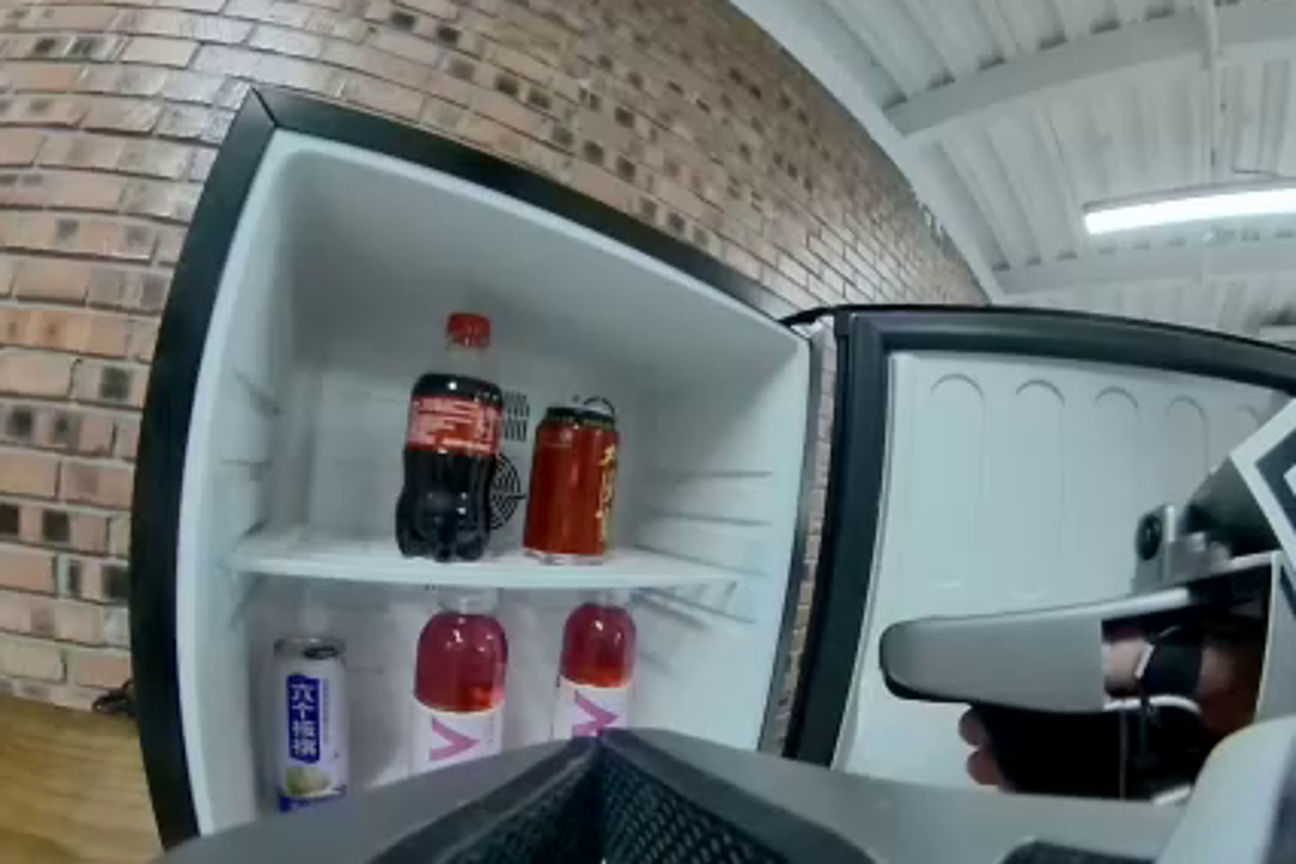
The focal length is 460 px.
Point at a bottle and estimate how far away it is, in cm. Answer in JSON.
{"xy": [451, 406], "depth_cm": 26.3}
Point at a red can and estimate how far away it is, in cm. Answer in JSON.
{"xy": [573, 463], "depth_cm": 32.4}
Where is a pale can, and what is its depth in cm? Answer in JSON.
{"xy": [311, 670], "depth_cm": 25.1}
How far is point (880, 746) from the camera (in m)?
0.272
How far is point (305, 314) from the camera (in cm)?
30.1
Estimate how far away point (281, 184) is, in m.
0.164
